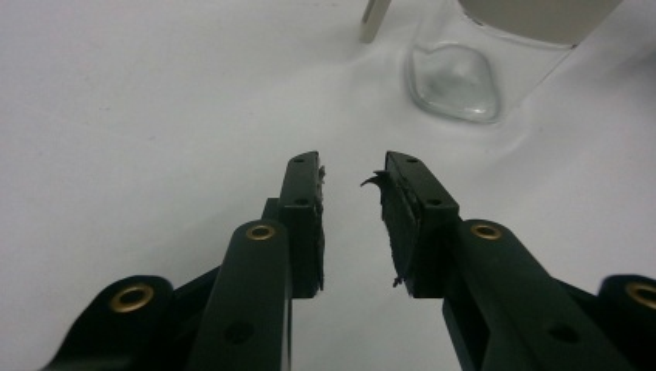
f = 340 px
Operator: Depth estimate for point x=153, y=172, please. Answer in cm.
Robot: Roughly 17.1 centimetres from the viewpoint.
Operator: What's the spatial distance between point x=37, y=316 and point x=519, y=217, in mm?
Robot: I'd say 239 millimetres.
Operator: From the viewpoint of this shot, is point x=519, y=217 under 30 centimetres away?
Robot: yes
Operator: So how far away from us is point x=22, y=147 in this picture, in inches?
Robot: I'd estimate 6.5 inches.
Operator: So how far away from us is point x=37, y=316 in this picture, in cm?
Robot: The depth is 13.5 centimetres.
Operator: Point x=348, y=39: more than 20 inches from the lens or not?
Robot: no
